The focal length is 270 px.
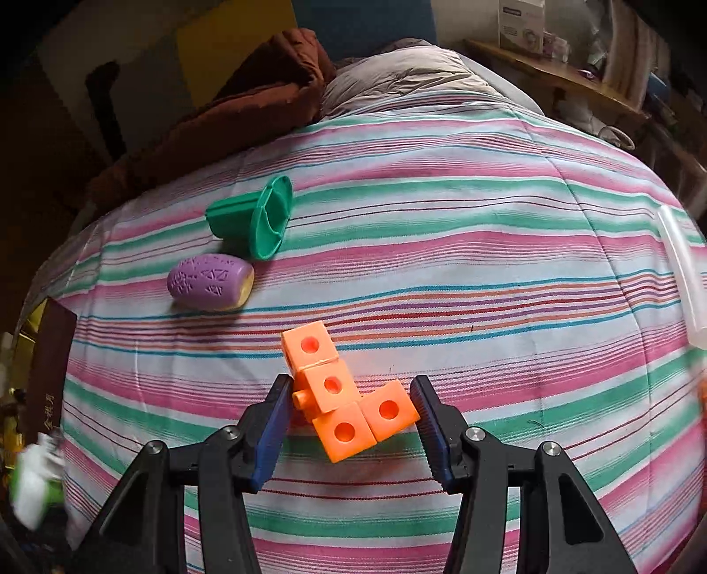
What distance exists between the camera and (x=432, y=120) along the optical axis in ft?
0.79

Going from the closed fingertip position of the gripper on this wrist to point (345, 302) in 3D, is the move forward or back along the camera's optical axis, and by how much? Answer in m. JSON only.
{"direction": "forward", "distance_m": 0.030}

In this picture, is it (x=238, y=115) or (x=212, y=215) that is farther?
(x=238, y=115)

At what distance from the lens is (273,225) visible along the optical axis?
0.595 feet

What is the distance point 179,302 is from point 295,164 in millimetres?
164

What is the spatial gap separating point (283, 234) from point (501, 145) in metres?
0.23

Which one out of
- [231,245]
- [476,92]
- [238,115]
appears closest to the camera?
[231,245]

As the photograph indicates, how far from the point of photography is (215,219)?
0.575 ft

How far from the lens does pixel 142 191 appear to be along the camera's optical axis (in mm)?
302

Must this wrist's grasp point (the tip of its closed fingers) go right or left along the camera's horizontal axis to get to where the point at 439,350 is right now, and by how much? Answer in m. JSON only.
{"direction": "right", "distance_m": 0.045}

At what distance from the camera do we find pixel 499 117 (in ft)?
0.74

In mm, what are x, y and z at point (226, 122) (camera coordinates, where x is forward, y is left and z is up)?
(227, 140, 209)

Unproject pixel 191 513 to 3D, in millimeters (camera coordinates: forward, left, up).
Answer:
(108, 97, -125)

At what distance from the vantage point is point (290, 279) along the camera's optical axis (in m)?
0.17

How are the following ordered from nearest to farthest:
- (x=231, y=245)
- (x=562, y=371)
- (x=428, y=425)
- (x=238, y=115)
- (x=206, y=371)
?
1. (x=428, y=425)
2. (x=562, y=371)
3. (x=206, y=371)
4. (x=231, y=245)
5. (x=238, y=115)

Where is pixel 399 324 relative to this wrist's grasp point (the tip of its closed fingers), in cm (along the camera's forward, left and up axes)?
(1.7, -2.5, 2.8)

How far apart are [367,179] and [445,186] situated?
6.3 cm

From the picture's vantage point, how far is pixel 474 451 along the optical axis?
68mm

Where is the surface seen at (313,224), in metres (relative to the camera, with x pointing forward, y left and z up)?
(0.193, 0.028, 0.062)

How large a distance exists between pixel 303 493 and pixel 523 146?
34.0 cm

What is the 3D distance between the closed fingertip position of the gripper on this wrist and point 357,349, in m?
0.02

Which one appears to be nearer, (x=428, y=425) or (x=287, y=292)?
(x=428, y=425)

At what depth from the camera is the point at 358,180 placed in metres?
0.20

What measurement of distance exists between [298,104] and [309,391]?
0.26 metres

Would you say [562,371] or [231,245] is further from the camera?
[231,245]

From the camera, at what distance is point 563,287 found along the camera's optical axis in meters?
0.14

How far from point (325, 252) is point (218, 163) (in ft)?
0.74
